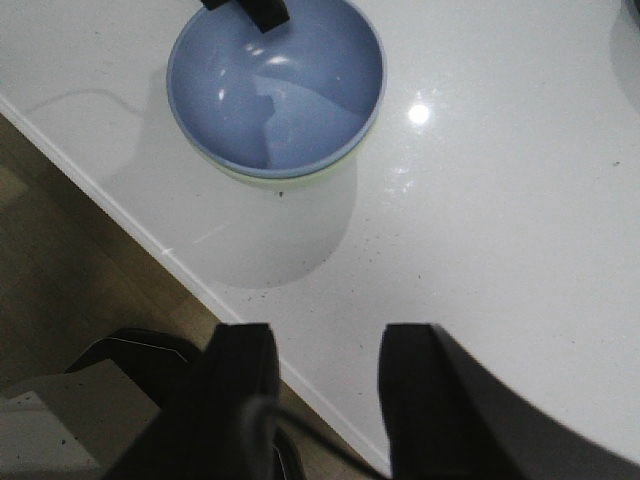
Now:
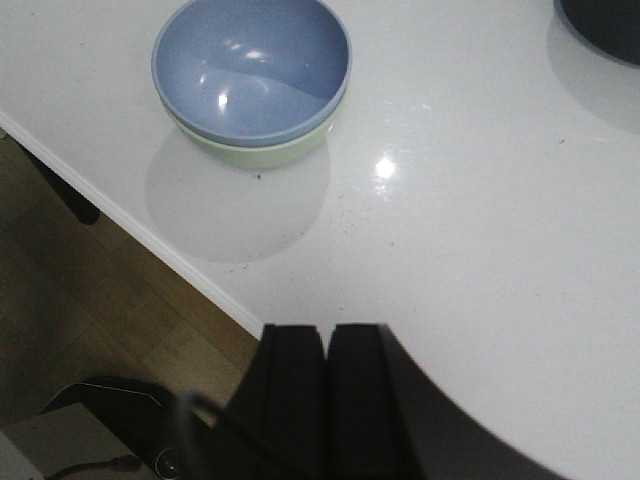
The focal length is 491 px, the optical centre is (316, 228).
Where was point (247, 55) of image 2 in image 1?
[270, 62]
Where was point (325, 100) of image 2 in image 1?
[356, 121]
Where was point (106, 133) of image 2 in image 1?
[122, 140]
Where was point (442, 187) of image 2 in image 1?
[477, 212]
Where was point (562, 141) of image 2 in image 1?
[615, 161]
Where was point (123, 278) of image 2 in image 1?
hidden
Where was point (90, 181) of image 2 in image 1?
[107, 194]
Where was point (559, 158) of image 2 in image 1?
[610, 182]
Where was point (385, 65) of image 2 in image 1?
[423, 65]
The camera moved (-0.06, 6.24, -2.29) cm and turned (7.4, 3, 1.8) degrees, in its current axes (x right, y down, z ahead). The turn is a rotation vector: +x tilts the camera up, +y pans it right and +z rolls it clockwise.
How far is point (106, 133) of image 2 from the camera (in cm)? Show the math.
Same point in image 1: (122, 140)
Lens distortion: small
Without the rotation = (122, 140) rotated by (-7.4, -3, -1.8) degrees = (93, 210)
Parallax in y = 210 - 133 = 77 px
Pixels from centre = 210 - 228 = -18 px
Depth = (focal length * move down - pixels from centre * move ahead) / parallax = (491 * 6.24 - (-18) * (-2.29)) / 77 = (3063.84 - 41.22) / 77 = 3022.62 / 77 = 39.3 cm
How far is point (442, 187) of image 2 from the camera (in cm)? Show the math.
Same point in image 1: (477, 212)
Lens distortion: small
Without the rotation = (477, 212) rotated by (-7.4, -3, -1.8) degrees = (450, 271)
Parallax in y = 271 - 187 = 84 px
Pixels from centre = 271 - 228 = 43 px
Depth = (focal length * move down - pixels from centre * move ahead) / parallax = (491 * 6.24 - 43 * (-2.29)) / 84 = (3063.84 - (-98.47)) / 84 = 3162.31 / 84 = 37.6 cm
